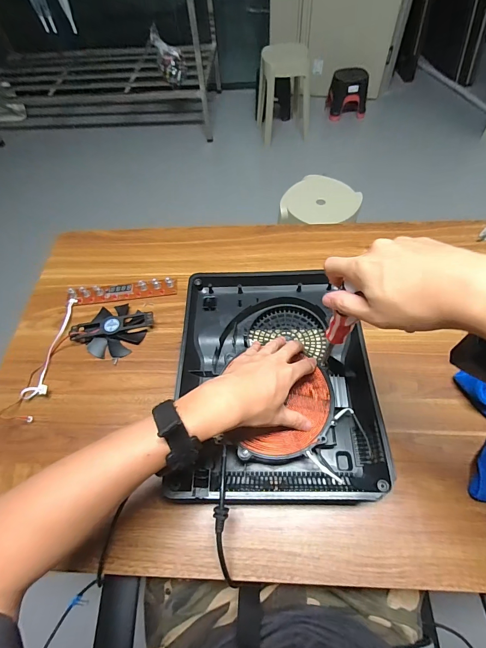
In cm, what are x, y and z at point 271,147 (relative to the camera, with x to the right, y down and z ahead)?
(18.5, -116.2, 216.4)

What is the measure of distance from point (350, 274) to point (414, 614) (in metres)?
0.563

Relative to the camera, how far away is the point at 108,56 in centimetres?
198.4

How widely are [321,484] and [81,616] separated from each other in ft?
1.560

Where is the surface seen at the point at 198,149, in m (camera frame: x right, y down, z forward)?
(-0.314, -1.228, 2.324)

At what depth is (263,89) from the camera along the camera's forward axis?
209.1 centimetres

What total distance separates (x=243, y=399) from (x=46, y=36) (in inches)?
102.15

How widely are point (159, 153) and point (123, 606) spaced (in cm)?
252.6

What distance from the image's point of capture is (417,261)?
0.835 ft

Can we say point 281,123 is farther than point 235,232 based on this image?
Yes

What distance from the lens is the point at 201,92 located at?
2010 millimetres

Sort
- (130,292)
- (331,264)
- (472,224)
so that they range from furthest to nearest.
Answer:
(472,224) > (130,292) > (331,264)

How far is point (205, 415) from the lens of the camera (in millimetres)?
323

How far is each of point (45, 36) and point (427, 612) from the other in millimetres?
2954

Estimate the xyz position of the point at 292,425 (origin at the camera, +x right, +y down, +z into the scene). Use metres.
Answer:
(0.061, 0.124, 0.402)

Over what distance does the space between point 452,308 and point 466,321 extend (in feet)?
0.040

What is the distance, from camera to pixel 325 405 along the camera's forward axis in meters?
0.437

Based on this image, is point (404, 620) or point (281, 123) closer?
point (404, 620)

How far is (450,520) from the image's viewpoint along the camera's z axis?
405 millimetres

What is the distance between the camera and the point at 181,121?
2.258m

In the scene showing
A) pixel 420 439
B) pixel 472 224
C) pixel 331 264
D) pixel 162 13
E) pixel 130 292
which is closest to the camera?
pixel 331 264

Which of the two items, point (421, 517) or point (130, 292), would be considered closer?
point (421, 517)

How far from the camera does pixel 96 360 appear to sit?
1.801ft
